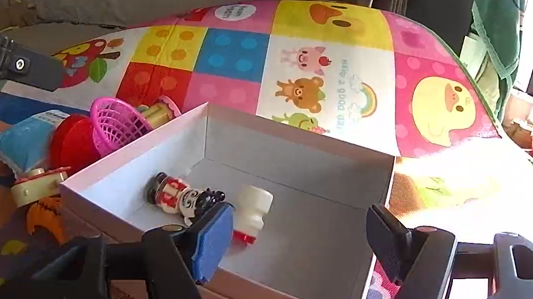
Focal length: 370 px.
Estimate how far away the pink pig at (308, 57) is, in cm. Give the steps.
Physical span ≈ 7.4 cm
Endpoints: (283, 50), (330, 64)
Apparent span = sqrt((330 - 283)^2 + (64 - 50)^2) = 49 px
Distance from the camera = focal length * physical span / apparent span = 370 * 7.4 / 49 = 55.9 cm
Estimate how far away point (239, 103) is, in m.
0.507
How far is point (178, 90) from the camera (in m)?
0.496
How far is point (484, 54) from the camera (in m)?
1.424
